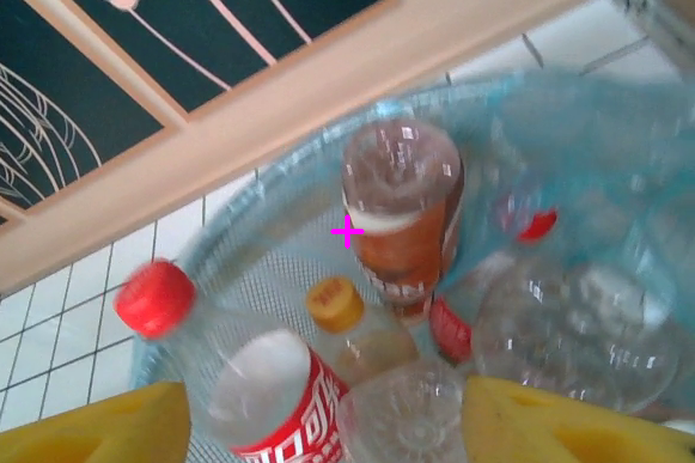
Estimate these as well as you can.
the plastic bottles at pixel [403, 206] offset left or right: 3.6 centimeters to the right
